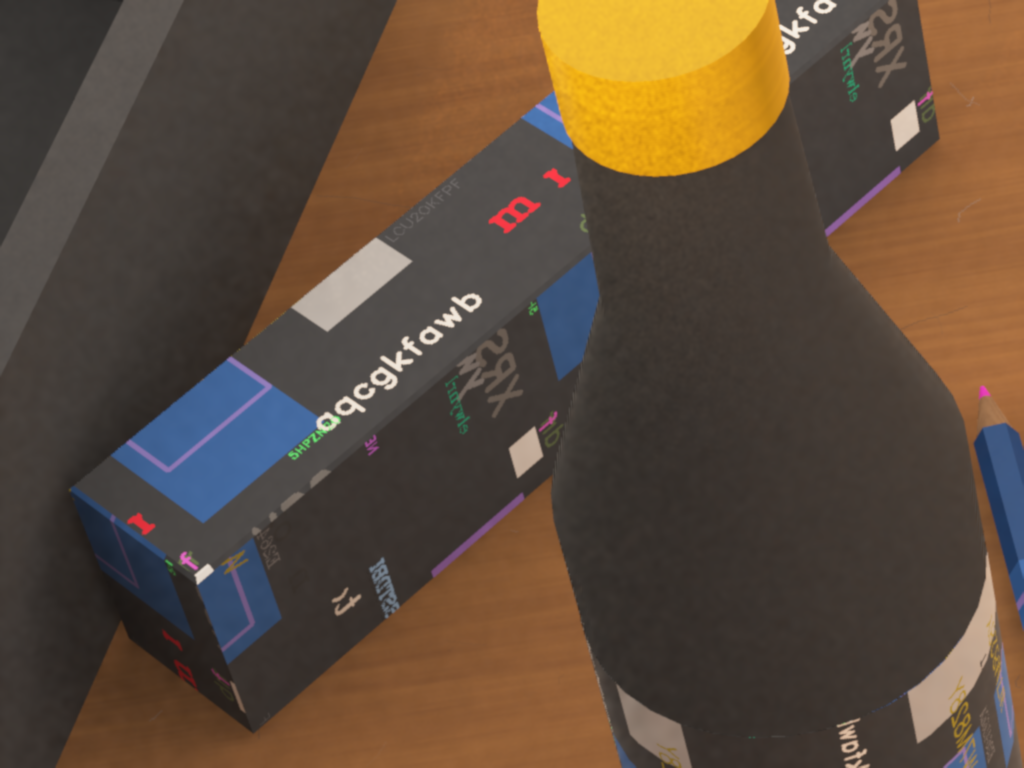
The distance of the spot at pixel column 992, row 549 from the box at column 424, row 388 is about 10.6 centimeters.
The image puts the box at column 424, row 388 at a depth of 77.6 centimeters.
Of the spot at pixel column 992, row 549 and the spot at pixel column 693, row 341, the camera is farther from the spot at pixel column 992, row 549.
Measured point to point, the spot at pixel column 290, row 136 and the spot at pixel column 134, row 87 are 7.3 centimeters apart.
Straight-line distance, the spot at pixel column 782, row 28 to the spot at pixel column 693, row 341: 24.7 centimeters.
